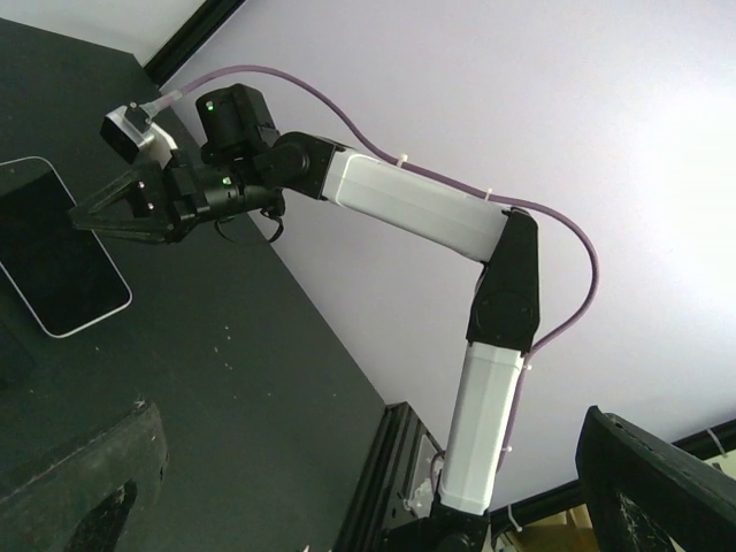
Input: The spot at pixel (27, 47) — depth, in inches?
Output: 20.3 in
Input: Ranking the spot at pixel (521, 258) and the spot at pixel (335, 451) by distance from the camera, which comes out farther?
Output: the spot at pixel (335, 451)
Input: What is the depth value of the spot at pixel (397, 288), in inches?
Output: 30.0 in
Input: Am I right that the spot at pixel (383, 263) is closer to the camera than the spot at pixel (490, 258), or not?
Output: nope
